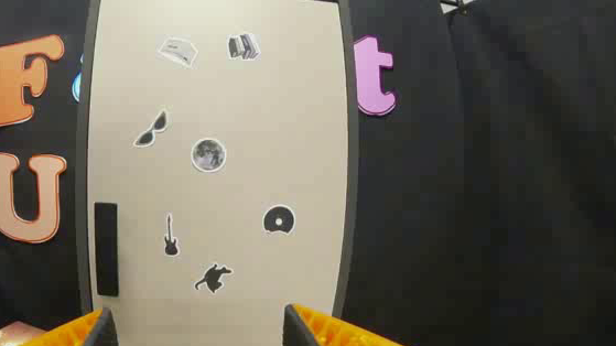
pixel of the dark handle = x=106, y=249
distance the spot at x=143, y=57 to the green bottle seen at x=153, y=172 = Not in the image
